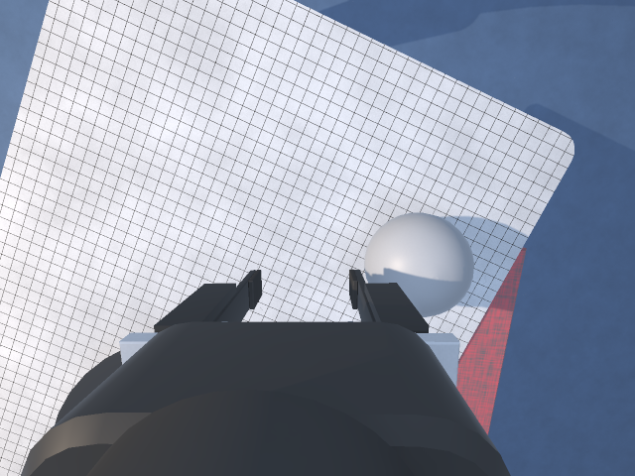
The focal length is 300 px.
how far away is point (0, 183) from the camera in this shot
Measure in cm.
23cm
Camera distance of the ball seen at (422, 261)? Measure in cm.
17cm
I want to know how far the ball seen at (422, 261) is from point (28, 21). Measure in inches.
48in
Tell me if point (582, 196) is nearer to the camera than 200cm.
yes
